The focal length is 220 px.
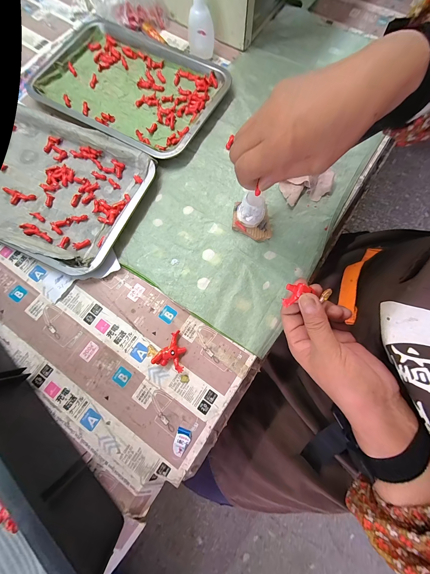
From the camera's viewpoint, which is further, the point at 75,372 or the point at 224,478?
the point at 224,478

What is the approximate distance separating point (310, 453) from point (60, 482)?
1.070 feet

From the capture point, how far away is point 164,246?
319mm

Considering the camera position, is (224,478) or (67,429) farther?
(224,478)

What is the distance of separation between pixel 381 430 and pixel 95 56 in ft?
2.268

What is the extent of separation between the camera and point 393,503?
19.5cm

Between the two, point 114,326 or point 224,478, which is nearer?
point 114,326

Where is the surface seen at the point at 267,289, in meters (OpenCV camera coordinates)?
(0.072, 0.004, 0.300)

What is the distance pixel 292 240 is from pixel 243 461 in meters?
0.384

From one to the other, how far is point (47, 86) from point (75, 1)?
8.52 inches

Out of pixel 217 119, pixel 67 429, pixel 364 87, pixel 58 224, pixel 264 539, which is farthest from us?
pixel 264 539

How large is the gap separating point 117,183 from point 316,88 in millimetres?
285

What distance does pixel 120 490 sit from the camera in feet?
0.827

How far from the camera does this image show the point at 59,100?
0.387 meters

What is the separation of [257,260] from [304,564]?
1210 mm

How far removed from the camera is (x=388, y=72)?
0.167 m

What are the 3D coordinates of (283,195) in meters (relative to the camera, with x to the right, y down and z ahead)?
(0.104, -0.139, 0.331)

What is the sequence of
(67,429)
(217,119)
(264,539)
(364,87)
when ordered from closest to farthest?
(364,87) < (67,429) < (217,119) < (264,539)

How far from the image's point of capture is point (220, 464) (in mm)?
399

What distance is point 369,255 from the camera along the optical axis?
352 mm

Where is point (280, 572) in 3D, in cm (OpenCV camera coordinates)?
(24.3, 105.3, 80.8)

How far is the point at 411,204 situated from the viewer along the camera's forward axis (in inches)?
41.77

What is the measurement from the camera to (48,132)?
36.5cm
